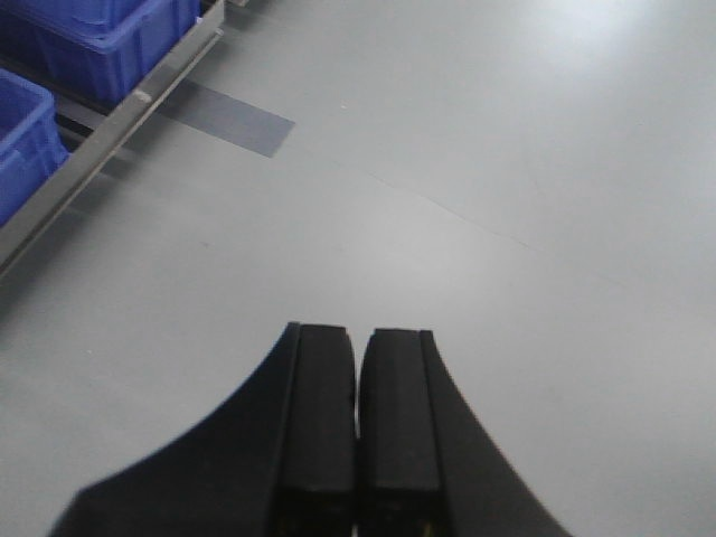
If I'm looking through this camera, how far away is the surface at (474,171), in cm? roughly 143.0 centimeters
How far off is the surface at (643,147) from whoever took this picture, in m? roughly 1.591 meters
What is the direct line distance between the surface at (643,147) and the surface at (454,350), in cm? roughly 91.4 centimeters
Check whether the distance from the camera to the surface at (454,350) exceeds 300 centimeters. no
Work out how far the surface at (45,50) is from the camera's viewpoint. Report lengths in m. roughly 1.045 meters
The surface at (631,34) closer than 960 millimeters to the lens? no
